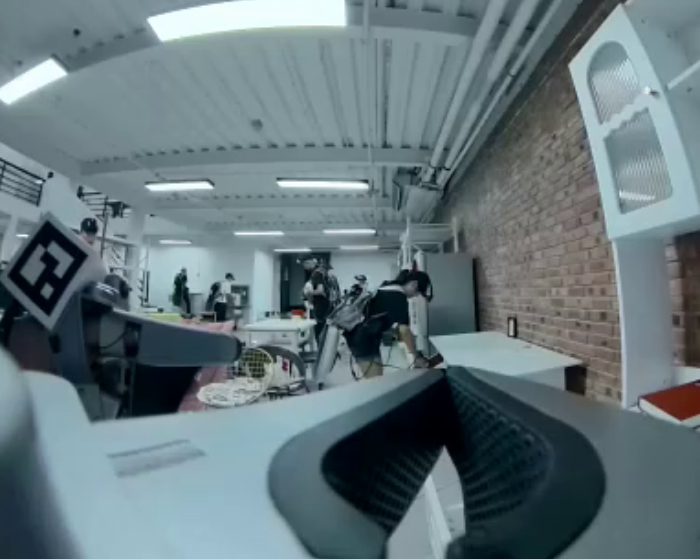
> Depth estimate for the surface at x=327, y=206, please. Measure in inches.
160.0 in.
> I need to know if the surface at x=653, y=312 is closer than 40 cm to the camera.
No.
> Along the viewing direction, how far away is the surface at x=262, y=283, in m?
4.225 m.
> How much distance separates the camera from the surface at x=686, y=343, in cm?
44.9 cm.
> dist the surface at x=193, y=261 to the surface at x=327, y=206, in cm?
236.1 cm.
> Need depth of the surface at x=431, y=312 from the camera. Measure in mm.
2480 mm.
